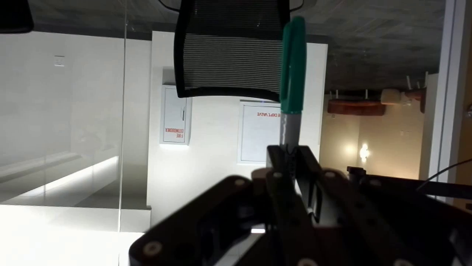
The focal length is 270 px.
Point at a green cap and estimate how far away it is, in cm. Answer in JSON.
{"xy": [290, 105], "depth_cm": 14.4}
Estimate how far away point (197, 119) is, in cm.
360.4
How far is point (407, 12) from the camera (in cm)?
252.5
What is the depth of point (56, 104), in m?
3.697
